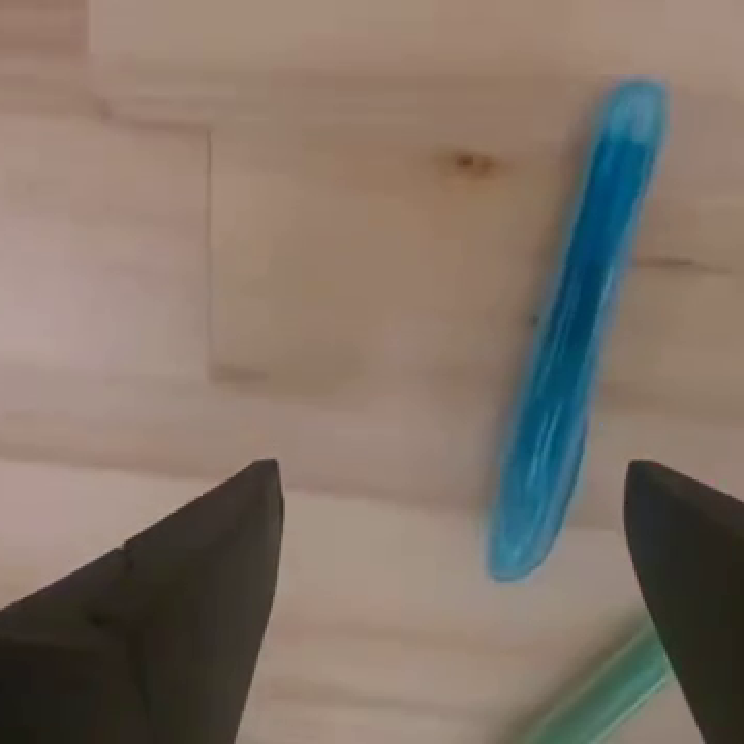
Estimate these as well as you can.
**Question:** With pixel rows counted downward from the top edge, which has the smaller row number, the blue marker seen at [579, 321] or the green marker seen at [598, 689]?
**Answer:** the blue marker

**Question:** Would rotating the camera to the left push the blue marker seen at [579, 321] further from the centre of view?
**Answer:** yes

